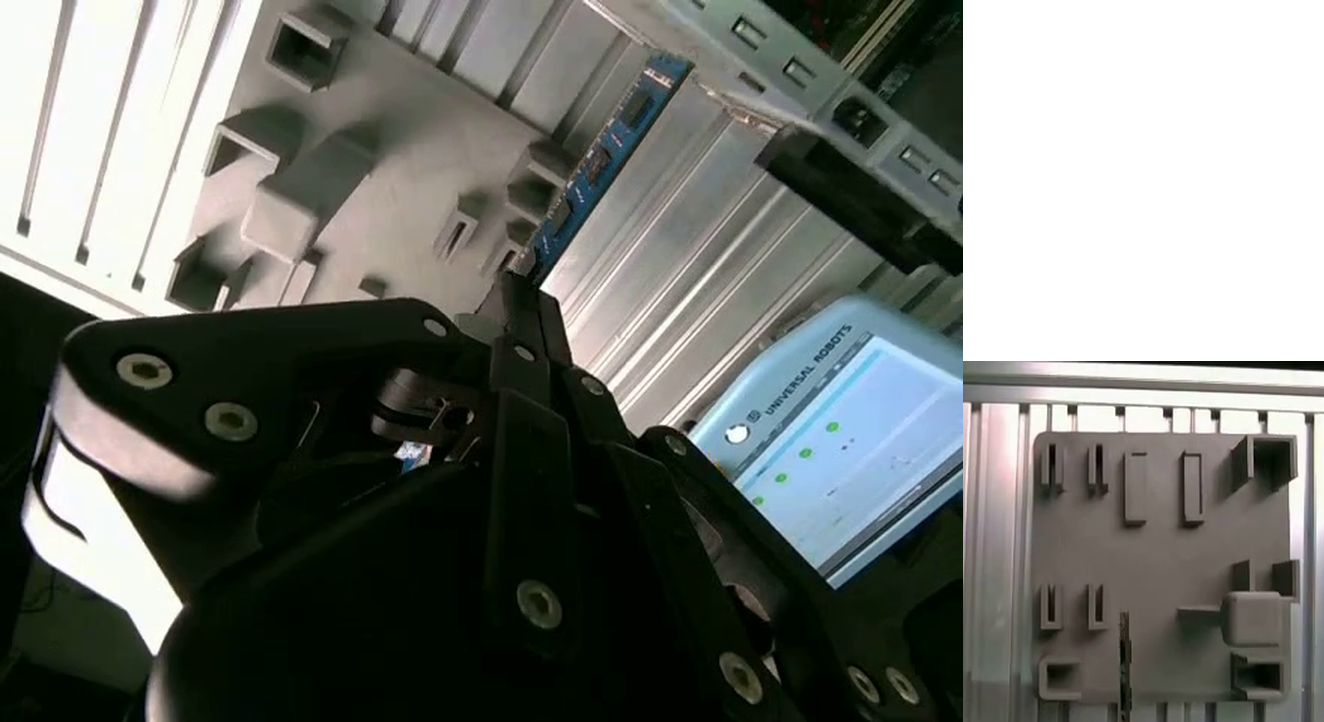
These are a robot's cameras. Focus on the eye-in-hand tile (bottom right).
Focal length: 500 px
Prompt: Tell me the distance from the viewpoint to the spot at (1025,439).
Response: Seen from the camera, the spot at (1025,439) lies at a depth of 0.410m.

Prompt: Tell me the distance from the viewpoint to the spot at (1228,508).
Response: Seen from the camera, the spot at (1228,508) lies at a depth of 0.415m.

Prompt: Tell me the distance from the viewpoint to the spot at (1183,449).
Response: Seen from the camera, the spot at (1183,449) lies at a depth of 0.417m.

